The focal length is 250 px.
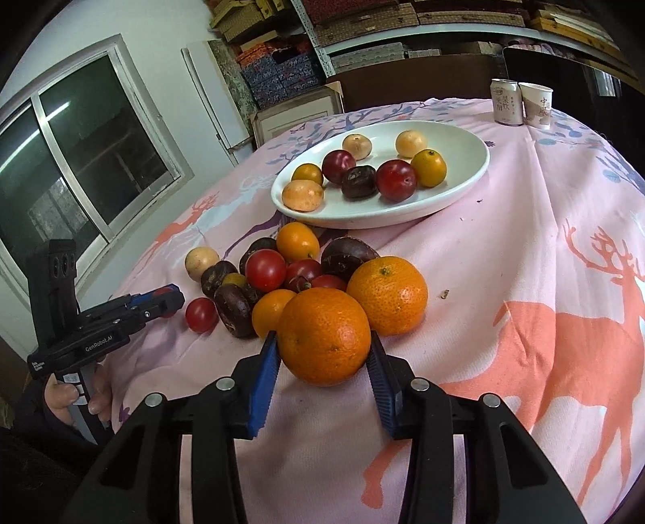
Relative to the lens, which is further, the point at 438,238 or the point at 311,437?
the point at 438,238

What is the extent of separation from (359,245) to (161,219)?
132.6 cm

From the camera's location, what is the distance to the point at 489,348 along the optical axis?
96 millimetres

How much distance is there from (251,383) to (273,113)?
1601 mm

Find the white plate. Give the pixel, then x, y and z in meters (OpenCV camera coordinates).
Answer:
[464, 189], at (0.112, -0.059, 0.169)

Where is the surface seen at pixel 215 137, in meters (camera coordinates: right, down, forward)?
(-0.661, -0.783, 1.312)

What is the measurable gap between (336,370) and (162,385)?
14.5cm

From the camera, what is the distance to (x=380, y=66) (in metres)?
0.932

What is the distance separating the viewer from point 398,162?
0.678 ft

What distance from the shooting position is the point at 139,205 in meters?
1.060

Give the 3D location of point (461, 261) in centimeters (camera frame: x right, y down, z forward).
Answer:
(9.9, -0.1, 15.8)

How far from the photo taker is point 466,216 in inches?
7.33

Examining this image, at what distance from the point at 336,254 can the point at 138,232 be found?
1.278 meters

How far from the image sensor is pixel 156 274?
31.0 centimetres

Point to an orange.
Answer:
(324,337)

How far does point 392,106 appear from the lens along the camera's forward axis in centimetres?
56.0

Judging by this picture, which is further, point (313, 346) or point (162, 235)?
point (162, 235)

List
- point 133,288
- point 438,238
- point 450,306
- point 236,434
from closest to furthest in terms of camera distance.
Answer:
point 236,434
point 450,306
point 438,238
point 133,288

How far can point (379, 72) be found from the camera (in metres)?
0.960
